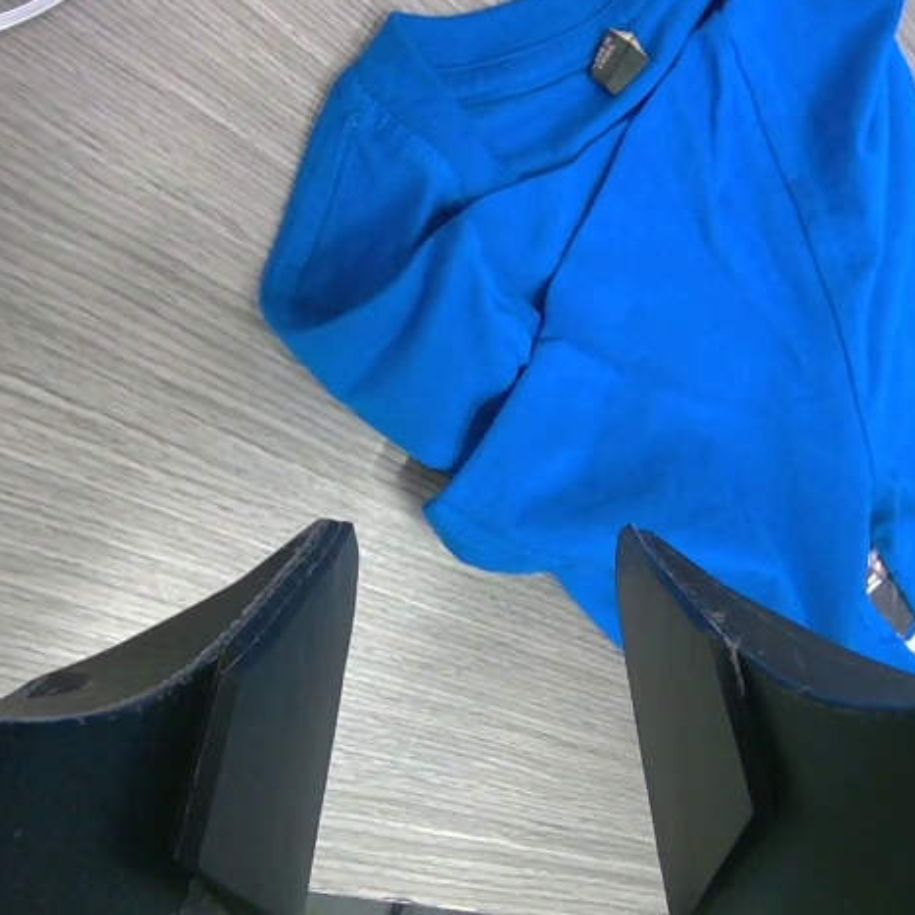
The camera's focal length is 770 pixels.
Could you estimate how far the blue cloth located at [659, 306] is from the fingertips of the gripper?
141 mm.
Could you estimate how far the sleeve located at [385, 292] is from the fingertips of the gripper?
89 mm.
